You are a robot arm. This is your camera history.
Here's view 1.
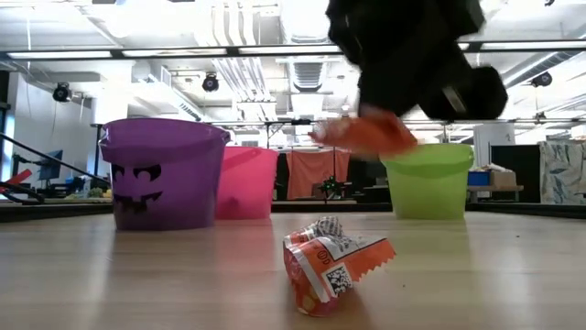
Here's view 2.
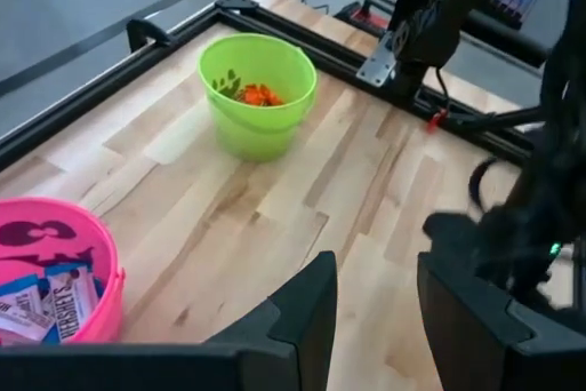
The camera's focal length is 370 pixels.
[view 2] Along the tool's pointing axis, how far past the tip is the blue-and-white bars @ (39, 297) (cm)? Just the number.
18.9

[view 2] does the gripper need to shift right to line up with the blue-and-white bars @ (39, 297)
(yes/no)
no

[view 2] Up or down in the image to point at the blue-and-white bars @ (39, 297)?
down

